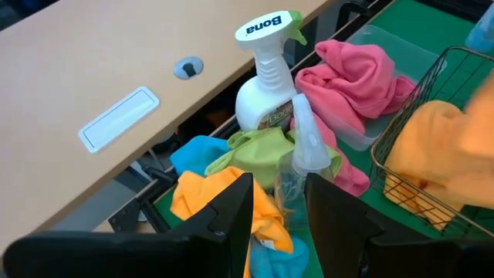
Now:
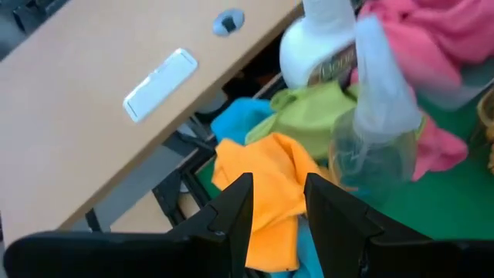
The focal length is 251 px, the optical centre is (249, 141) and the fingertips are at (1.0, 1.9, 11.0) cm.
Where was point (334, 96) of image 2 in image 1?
[278, 139]
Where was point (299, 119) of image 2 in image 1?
[251, 156]
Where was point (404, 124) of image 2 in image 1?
[320, 165]
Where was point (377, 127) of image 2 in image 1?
[306, 164]
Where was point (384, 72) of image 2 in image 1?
[309, 130]
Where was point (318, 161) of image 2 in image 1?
[266, 189]
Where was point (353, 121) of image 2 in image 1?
[292, 159]
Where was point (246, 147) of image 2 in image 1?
[206, 178]
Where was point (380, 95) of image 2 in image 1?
[307, 144]
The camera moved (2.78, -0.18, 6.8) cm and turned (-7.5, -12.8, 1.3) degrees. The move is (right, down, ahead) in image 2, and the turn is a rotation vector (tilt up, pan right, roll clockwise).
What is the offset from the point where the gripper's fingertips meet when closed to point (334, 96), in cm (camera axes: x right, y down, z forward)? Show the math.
Match in image 1: (278, 139)
Lens distortion: small
Corrected for the turn = (278, 139) rotated by (7.5, 12.8, -1.3) degrees = (338, 103)
Disparity in y = 103 - 96 = 7 px, too small to triangulate
Estimated depth ≈ 32.9 cm
Right of the camera ≈ 11.3 cm
Down from the camera ≈ -5.9 cm
From the fingertips = (right, down, depth) - fingertips = (11.3, -5.9, 32.9) - (1.0, 1.9, 11.0) = (10.3, -7.8, 21.9) cm
Would closing now pinch that exact spot? no
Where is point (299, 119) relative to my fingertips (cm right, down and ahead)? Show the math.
Match in image 1: (251, 156)
Lens distortion: small
Corrected for the turn = (251, 156) rotated by (7.5, 12.8, -1.3) degrees = (308, 122)
Disparity in x = 308 - 299 = 9 px, too small to triangulate
Estimated depth ≈ 32.9 cm
Right of the camera = (x - centre x) · depth / focal length = (299 - 249) · 32.9 / 251 = 6.6 cm
Down from the camera = (y - centre y) · depth / focal length = (119 - 141) · 32.9 / 251 = -2.9 cm
From the fingertips = (right, down, depth) - fingertips = (6.6, -2.9, 32.9) - (1.0, 1.9, 11.0) = (5.6, -4.8, 21.9) cm
Would closing now pinch that exact spot? no
